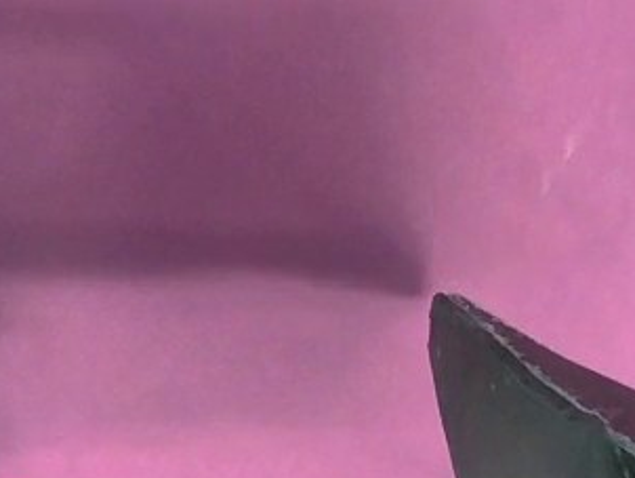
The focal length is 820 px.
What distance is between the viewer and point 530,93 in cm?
13.9

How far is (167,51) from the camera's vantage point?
125mm

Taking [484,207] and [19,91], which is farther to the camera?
[484,207]

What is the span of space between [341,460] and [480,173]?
78 mm

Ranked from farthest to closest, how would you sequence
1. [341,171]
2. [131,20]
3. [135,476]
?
1. [135,476]
2. [341,171]
3. [131,20]

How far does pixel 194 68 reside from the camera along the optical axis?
0.418 ft

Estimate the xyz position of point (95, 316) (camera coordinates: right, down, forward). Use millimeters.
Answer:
(-42, 15, 154)

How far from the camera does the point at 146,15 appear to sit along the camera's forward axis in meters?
0.121

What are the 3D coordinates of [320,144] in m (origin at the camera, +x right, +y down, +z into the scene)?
(0.000, -0.016, 0.139)

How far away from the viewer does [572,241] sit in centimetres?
16.0

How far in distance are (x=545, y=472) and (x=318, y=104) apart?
0.216 feet

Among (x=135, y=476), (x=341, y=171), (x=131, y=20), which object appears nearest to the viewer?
(x=131, y=20)

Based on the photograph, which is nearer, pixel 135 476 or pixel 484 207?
pixel 484 207

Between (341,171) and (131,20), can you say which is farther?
(341,171)

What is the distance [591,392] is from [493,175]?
0.054m

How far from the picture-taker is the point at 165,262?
0.149 metres

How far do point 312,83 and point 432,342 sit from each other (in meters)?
0.052

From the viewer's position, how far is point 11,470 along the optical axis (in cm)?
17.6

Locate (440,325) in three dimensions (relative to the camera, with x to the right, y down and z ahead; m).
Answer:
(0.021, 0.015, 0.147)

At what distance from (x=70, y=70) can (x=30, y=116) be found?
1.1cm

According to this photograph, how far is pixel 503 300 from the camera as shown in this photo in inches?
6.58

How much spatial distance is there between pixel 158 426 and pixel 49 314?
38 mm

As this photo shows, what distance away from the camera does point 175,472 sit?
0.184 m
